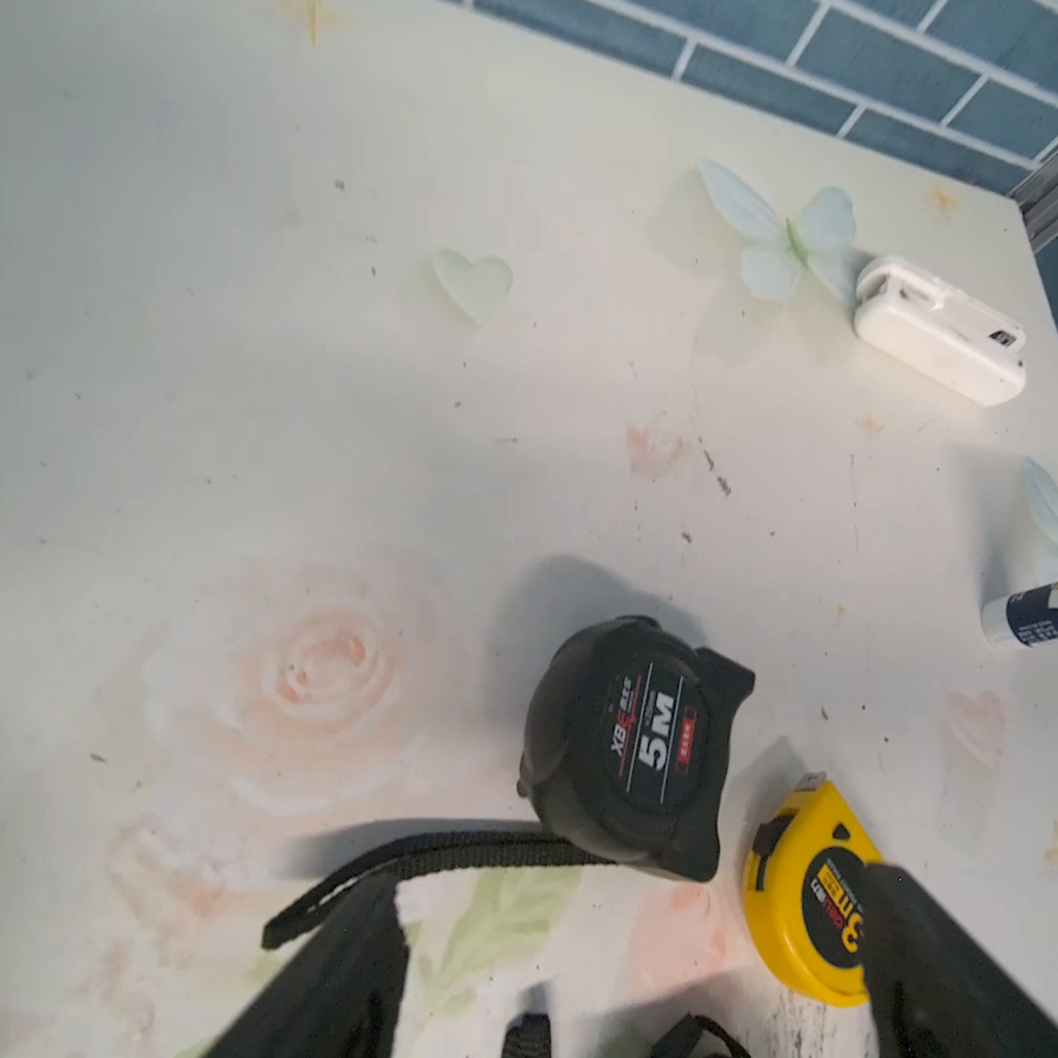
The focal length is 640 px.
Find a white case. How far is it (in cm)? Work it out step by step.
Position in the image: (919, 316)
Endpoints: (857, 283), (1025, 379)
Span in the image = sqrt((1025 - 857)^2 + (379 - 283)^2) = 193 px
True span ≈ 10.5 cm
Distance from the camera = focal length * true span / span in the image = 640 * 10.5 / 193 = 34.8 cm
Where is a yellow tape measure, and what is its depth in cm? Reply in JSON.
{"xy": [811, 846], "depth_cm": 22.3}
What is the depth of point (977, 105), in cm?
42.4
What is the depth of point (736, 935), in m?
0.231
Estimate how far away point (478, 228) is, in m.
0.281
